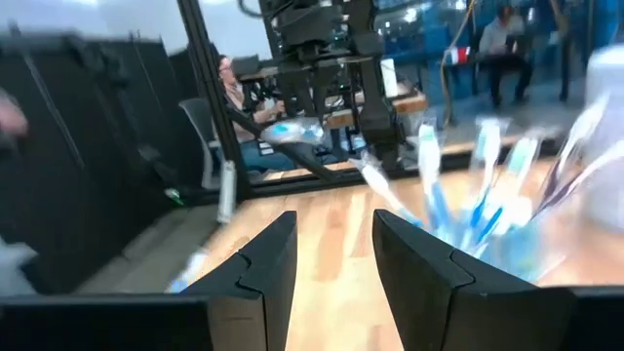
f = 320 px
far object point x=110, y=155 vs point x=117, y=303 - Point x=110, y=155.
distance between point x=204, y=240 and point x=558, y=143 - 74.9 cm.
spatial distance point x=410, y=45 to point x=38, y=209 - 431.4 cm.
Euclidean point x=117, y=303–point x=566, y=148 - 40.7 cm.
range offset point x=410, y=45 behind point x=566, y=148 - 394.7 cm.
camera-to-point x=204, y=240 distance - 63.7 cm.
